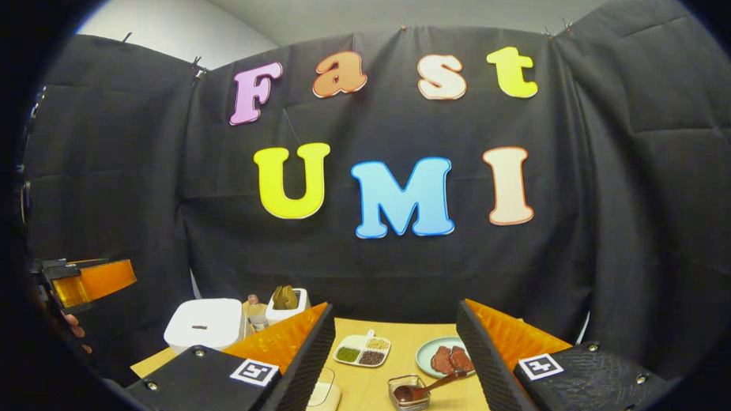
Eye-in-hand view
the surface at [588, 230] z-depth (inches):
26.6
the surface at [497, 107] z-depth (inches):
31.2
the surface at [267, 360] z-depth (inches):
3.1
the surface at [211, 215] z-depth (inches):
38.8
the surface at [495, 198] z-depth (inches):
31.5
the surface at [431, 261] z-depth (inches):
33.8
